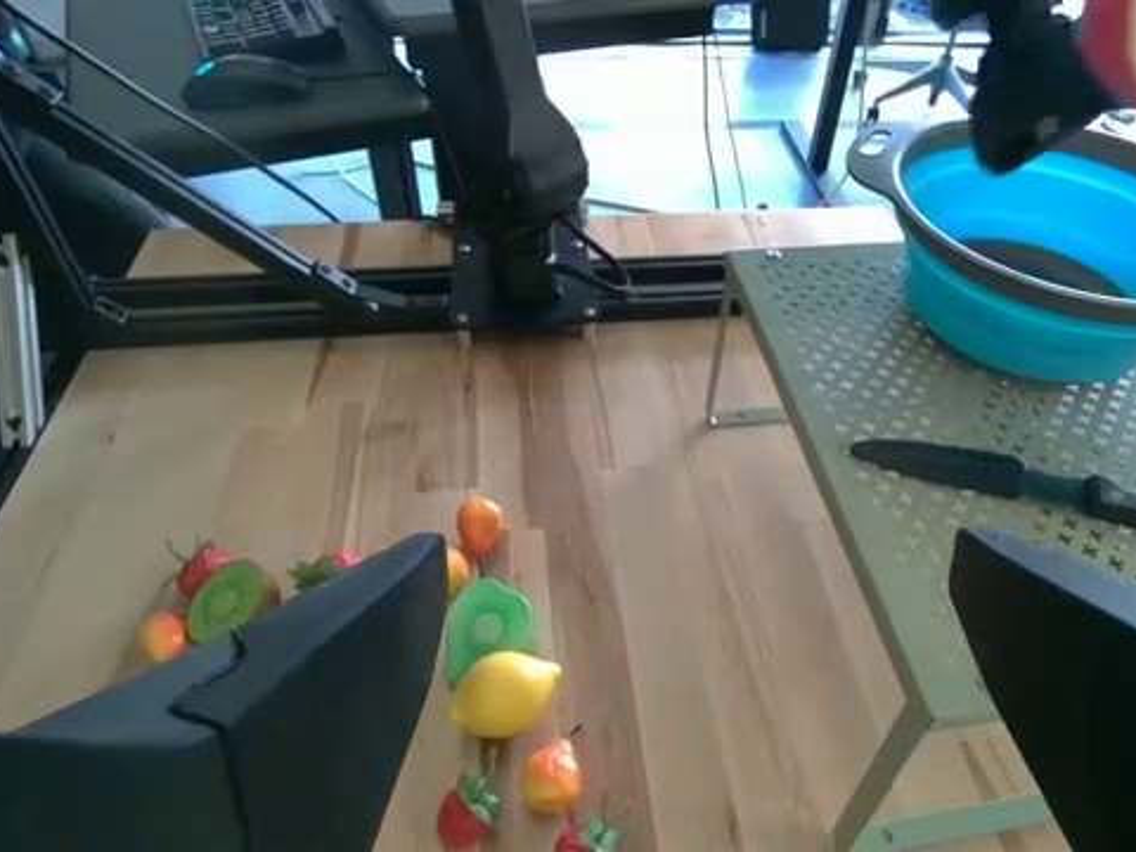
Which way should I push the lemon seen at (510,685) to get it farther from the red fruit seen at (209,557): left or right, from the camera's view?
Right
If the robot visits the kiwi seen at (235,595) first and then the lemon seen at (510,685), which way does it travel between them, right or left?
Right
